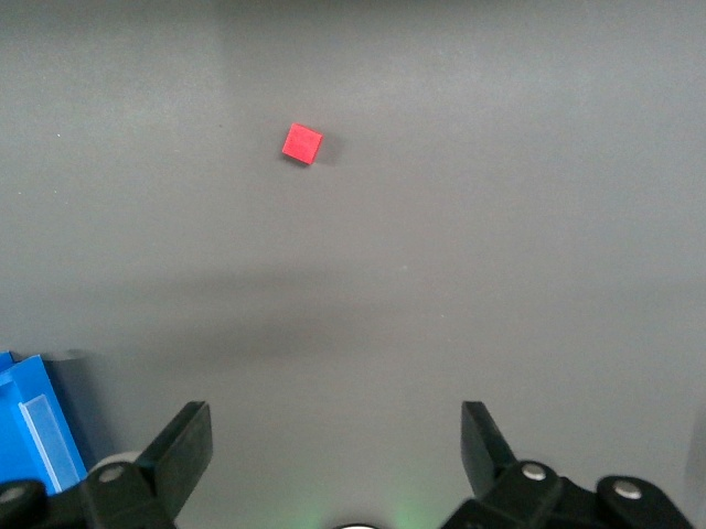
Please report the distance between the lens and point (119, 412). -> 61 cm
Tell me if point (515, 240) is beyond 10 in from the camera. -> yes
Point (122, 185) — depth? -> 53 cm
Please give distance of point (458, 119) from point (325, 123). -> 16 cm
